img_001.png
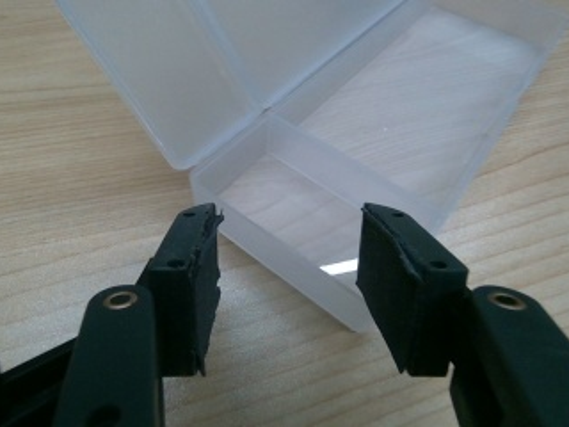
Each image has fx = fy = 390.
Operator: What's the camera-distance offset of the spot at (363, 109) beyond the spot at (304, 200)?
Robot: 1.3 inches
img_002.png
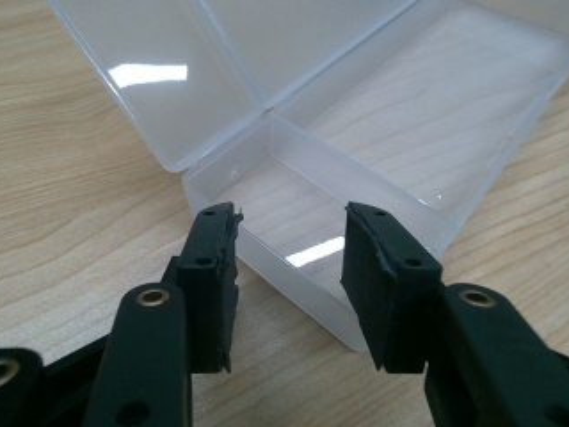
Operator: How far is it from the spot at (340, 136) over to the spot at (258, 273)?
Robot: 2.8 inches
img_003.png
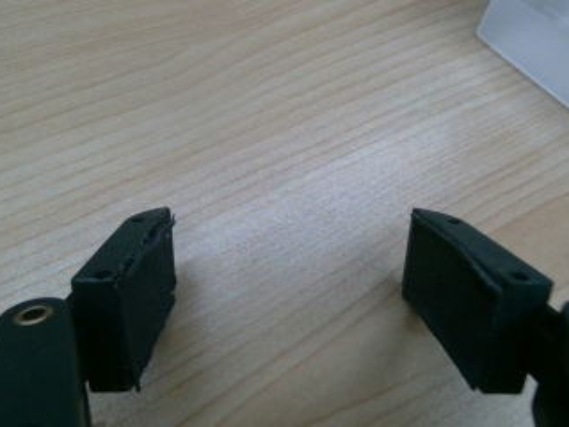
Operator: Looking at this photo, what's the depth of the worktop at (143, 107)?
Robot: 5.4 inches
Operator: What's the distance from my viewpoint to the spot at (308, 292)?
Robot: 4.2 inches
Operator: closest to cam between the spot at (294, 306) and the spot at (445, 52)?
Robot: The spot at (294, 306)
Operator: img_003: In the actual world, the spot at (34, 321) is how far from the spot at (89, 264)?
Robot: 0.5 inches
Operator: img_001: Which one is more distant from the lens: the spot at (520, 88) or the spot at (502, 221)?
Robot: The spot at (520, 88)
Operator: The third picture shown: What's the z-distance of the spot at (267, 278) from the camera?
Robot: 4.3 inches
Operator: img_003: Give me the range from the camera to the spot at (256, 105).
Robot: 5.6 inches
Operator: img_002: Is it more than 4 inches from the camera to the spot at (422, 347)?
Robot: No
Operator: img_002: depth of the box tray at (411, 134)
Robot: 6.0 inches
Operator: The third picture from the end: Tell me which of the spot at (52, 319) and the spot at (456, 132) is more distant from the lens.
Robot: The spot at (456, 132)
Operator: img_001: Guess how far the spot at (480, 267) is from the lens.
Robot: 5.4 inches
